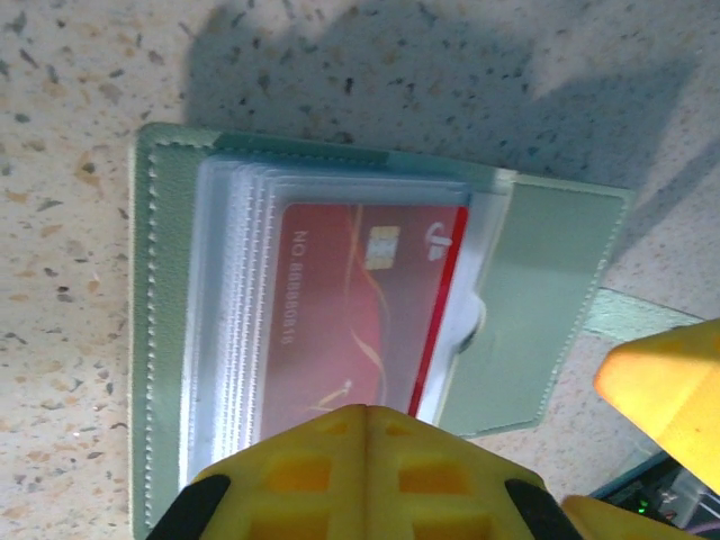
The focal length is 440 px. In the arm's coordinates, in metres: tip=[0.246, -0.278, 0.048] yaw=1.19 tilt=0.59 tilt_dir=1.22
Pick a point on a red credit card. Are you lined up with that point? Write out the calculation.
Red credit card: pixel (360, 293)
Going straight down, the gripper lands at: (318, 374)
Error right in the picture: about 0.013 m
Error up in the picture: about 0.019 m
Picture right, in the arm's axes = (cos(yaw), sin(yaw)) = (cos(1.19), sin(1.19)) = (0.372, 0.928)
Picture up, in the arm's axes = (-sin(yaw), cos(yaw)) = (-0.928, 0.372)
Move = error right * picture right + error up * picture up = 0.013 * (0.372, 0.928) + 0.019 * (-0.928, 0.372) = (-0.013, 0.019) m
Goal = tip + move = (0.246, -0.278) + (-0.013, 0.019) = (0.233, -0.259) m
Distance to move = sqrt((-0.013)^2 + 0.019^2) = 0.023 m
Lined up (within 0.02 m)? 0.023 >= 0.02, so no
